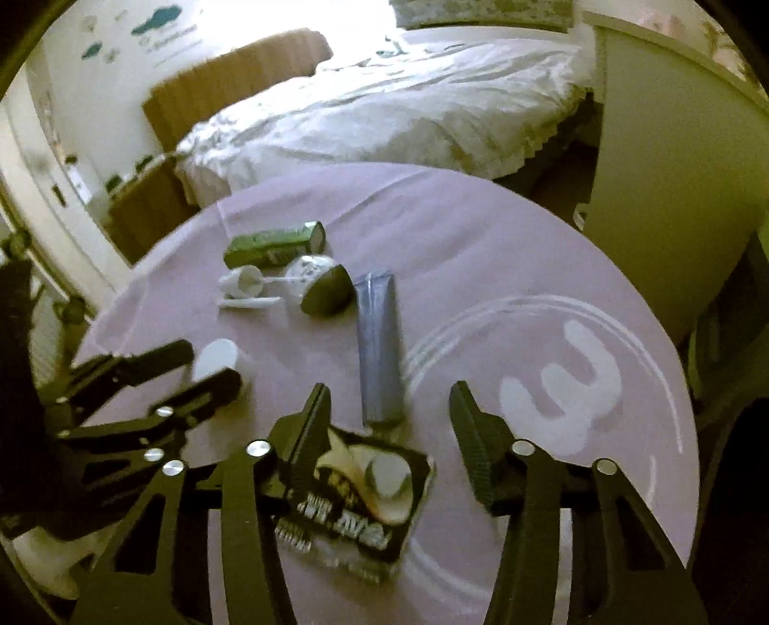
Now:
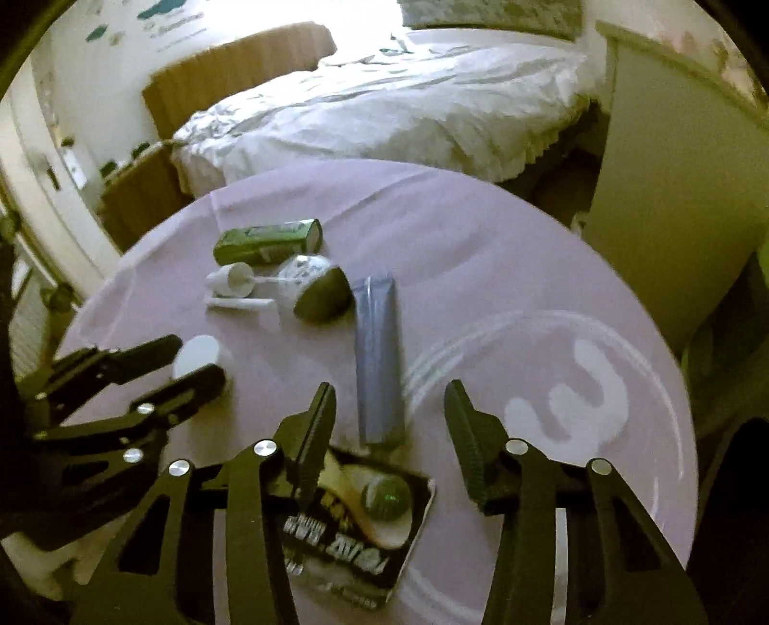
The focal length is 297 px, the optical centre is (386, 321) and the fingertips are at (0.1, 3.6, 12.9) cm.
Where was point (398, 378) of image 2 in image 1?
[398, 364]
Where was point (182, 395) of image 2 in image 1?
[199, 398]
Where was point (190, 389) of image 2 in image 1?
[206, 392]
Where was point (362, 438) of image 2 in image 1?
[365, 419]
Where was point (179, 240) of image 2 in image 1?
[186, 249]
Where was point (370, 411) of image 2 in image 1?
[371, 395]
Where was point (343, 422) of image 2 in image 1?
[348, 406]
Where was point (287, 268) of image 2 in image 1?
[293, 268]
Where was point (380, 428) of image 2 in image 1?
[381, 410]
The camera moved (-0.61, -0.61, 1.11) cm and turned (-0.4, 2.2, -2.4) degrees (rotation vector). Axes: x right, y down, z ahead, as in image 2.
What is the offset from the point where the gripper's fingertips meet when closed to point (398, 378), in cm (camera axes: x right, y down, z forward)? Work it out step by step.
Same point in image 1: (398, 364)
Lens distortion: small
Corrected for the turn = (398, 364) rotated by (0.4, -2.2, 2.4) degrees = (385, 362)
Shift in y = 362 - 378 = -16 px
Pixels from centre = 362 - 321 = 41 px
Depth = (focal length × move down - pixels from centre × move ahead) / shift = (297 × (-0.61) - 41 × 1.11) / (-16) = (-181.17 - 45.51) / (-16) = -226.68 / (-16) = 14.2 cm
Right of the camera = (x - centre x) × depth / focal length = (398 - 386) × 14.2 / 297 = 0.6 cm
Down from the camera = (y - centre y) × depth / focal length = (378 - 321) × 14.2 / 297 = 2.7 cm
Offset = (right, down, depth) - fingertips = (0.6, 2.7, 14.2) - (0.1, 3.6, 12.9) = (0.5, -0.9, 1.3) cm
If I closed now, would that point be between the fingertips? maybe
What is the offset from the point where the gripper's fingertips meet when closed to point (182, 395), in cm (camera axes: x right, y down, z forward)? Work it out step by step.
Same point in image 1: (199, 398)
Lens distortion: too large to triangulate
Depth by eye ≈ 11.1 cm
Right of the camera ≈ -9.5 cm
Down from the camera ≈ 3.4 cm
Offset = (right, down, depth) - fingertips = (-9.5, 3.4, 11.1) - (0.1, 3.6, 12.9) = (-9.6, -0.2, -1.8) cm
If I closed now, would that point be between the fingertips? no
